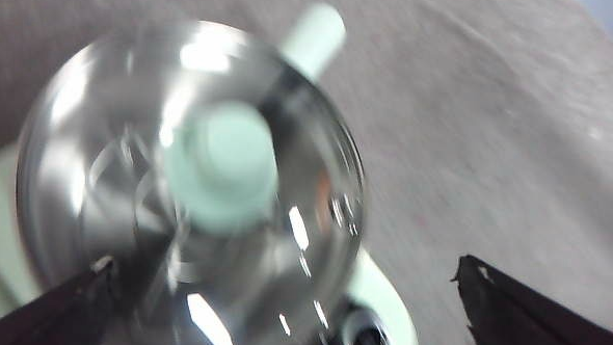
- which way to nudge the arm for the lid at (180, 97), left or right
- Left
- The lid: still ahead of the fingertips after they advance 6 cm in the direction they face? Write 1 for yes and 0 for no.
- 1
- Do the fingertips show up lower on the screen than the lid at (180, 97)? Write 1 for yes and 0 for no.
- 1
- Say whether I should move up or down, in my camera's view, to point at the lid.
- Up
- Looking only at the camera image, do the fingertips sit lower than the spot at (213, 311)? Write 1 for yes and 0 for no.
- 0
